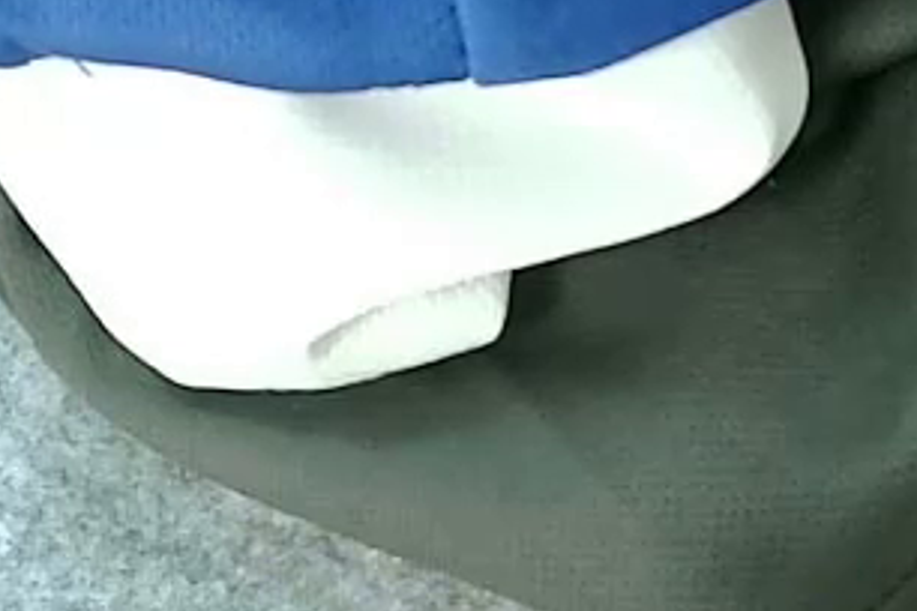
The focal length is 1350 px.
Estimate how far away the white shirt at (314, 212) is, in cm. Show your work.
True size ≈ 8.5 cm
Edge pixels: (37, 237), (769, 173)
Size in pixels = √((769 − 37)² + (237 − 173)²) = 735 px
Depth = focal length × true size / size in pixels = 1350 × 8.5 / 735 = 15.6 cm
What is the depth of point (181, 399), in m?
0.166
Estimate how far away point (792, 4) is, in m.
0.152
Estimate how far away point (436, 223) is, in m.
0.145
